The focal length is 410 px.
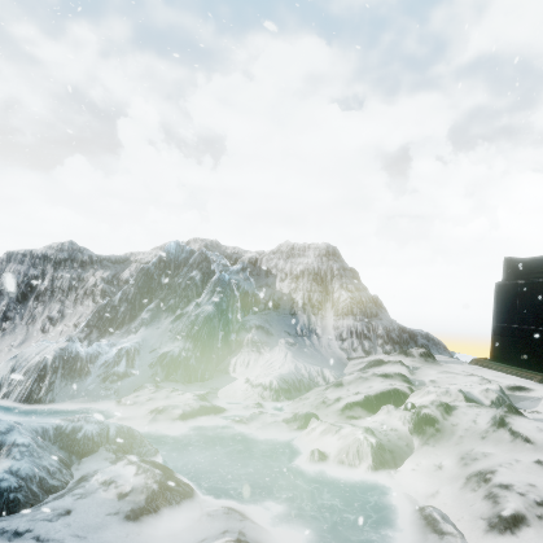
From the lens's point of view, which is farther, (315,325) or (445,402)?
(315,325)

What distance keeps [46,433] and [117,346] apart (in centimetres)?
715

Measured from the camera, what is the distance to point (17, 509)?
4952 millimetres

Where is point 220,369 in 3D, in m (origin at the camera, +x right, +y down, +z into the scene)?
(-1.65, 3.34, 13.65)

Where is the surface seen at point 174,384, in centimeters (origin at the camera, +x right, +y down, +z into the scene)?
(-290, 346, 1241)

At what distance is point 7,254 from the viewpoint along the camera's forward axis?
2012 centimetres

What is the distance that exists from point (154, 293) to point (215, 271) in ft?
9.18

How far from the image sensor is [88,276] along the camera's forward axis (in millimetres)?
20154

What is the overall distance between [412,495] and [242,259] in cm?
1613

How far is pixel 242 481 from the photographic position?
6691mm

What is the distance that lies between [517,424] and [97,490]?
20.9 feet

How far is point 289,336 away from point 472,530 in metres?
11.3

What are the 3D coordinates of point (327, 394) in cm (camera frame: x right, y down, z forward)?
(147, 325, 1043)

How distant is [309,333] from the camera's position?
16.1 metres

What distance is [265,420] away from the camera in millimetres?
9081

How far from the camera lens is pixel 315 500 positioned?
600cm

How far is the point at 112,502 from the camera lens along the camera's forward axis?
5.07 metres

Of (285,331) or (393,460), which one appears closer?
(393,460)

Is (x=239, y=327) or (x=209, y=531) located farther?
(x=239, y=327)

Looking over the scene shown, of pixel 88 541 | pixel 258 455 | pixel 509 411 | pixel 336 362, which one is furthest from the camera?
pixel 336 362

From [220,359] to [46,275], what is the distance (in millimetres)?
10434

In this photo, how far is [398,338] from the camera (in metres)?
16.1

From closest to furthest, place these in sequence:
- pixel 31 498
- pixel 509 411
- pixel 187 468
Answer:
pixel 31 498, pixel 509 411, pixel 187 468
